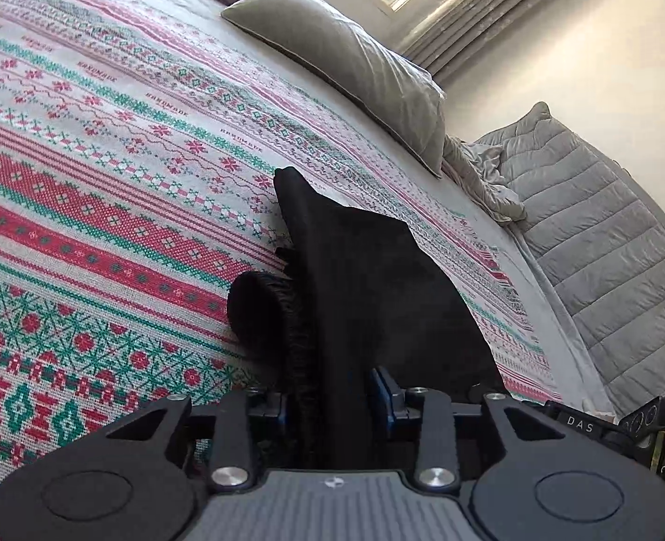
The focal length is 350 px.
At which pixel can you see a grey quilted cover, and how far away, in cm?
(602, 254), 91.5 cm

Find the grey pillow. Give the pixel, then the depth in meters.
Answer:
[344,67], 0.625 meters

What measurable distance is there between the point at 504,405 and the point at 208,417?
0.267 ft

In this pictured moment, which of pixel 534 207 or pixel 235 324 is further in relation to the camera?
pixel 534 207

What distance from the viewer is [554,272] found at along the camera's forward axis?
1009 mm

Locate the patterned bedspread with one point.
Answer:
(109, 170)

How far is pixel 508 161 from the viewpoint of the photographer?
1316 millimetres

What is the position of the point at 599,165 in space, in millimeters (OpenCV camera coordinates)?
(1042, -431, 1030)

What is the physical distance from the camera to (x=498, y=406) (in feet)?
0.270

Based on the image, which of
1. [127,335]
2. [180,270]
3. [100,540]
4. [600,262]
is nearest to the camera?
[100,540]

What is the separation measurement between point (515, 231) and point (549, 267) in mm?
183

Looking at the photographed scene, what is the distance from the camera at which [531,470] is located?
0.173 feet

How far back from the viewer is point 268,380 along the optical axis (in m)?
0.137

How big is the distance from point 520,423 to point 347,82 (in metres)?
0.704

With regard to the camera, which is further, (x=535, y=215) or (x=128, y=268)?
(x=535, y=215)

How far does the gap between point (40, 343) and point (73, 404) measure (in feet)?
0.077

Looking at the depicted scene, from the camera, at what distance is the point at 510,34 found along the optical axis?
67.45 inches

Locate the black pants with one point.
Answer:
[358, 278]

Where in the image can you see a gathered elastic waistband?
[269, 320]

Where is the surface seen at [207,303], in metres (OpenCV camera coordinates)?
(-0.054, 0.014, 0.145)

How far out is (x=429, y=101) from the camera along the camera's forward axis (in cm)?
74.4

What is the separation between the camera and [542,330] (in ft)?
2.281
